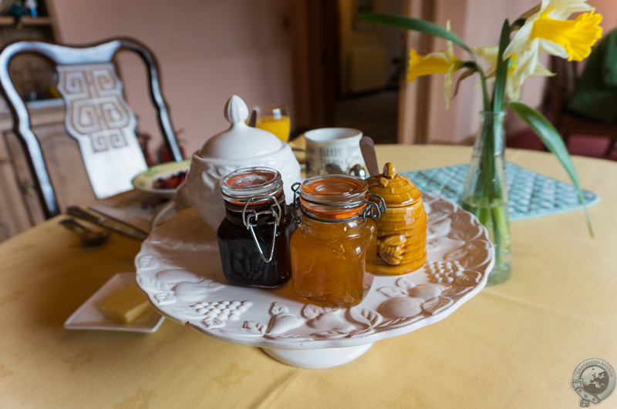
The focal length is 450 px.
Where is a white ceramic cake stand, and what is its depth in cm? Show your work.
Position in the image: (298, 320)
Edge pixels: (150, 298), (483, 286)
Apparent span = √((483 - 150)² + (298 - 286)²) = 333 px
True span ≈ 26.3 cm
Distance from the camera = focal length × true span / apparent span = 450 × 26.3 / 333 = 35.5 cm
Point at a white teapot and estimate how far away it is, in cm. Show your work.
Position in the image: (234, 159)
Edge pixels: (190, 196), (273, 134)
Apparent span = √((273 - 190)² + (196 - 134)²) = 104 px
True span ≈ 9.3 cm
Distance from the camera = focal length × true span / apparent span = 450 × 9.3 / 104 = 40.2 cm
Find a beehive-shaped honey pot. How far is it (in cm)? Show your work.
Position in the image: (399, 224)
Edge pixels: (393, 165), (402, 273)
Apparent span = √((402 - 393)² + (273 - 165)²) = 108 px
True span ≈ 9.1 cm
Distance from the camera = focal length × true span / apparent span = 450 × 9.1 / 108 = 37.9 cm
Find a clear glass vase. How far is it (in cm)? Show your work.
Position in the image: (490, 192)
Edge pixels: (483, 112), (499, 283)
Apparent span = √((499 - 483)² + (283 - 112)²) = 172 px
True span ≈ 17.1 cm
Distance from the camera = focal length × true span / apparent span = 450 × 17.1 / 172 = 44.7 cm
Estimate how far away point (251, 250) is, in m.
0.359
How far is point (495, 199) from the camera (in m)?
0.450
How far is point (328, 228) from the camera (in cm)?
33.8
